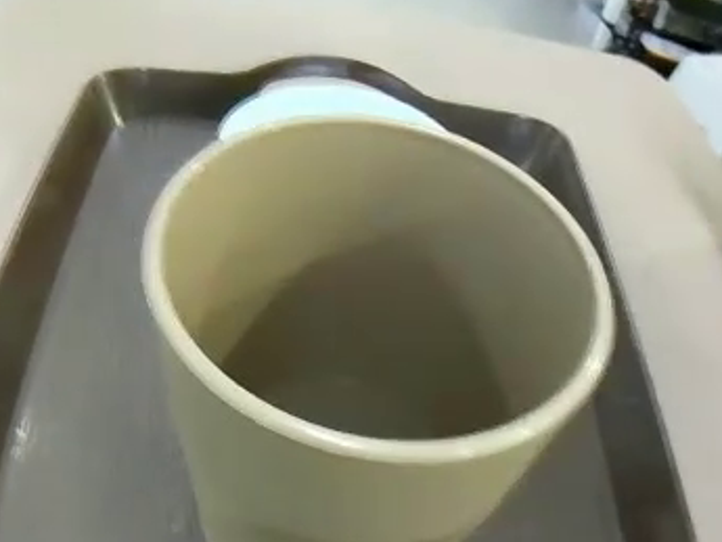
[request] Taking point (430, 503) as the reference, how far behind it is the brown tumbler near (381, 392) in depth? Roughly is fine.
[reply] 0.09 m
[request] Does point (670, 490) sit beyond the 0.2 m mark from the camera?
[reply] yes
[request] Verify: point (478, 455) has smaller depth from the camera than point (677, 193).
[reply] yes
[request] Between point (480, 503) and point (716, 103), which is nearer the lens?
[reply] point (480, 503)
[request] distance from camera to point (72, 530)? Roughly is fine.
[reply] 0.25 m
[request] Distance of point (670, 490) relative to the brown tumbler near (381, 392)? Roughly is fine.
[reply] 0.14 m
